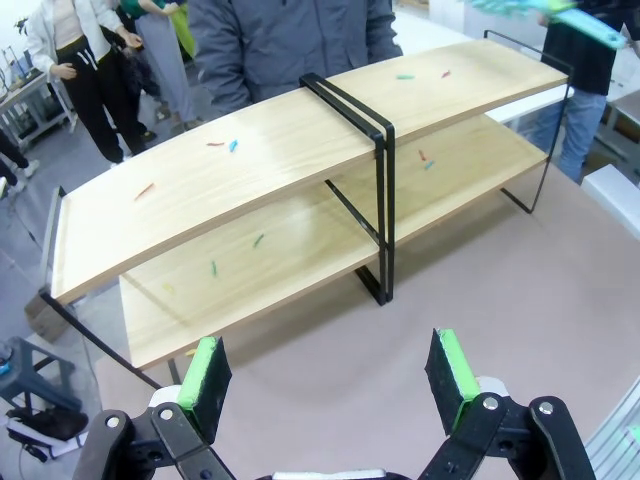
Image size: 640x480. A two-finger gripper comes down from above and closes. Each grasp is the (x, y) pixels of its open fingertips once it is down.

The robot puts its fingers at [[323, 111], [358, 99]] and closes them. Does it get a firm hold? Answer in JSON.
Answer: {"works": true}

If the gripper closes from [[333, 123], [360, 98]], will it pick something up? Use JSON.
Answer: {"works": true}

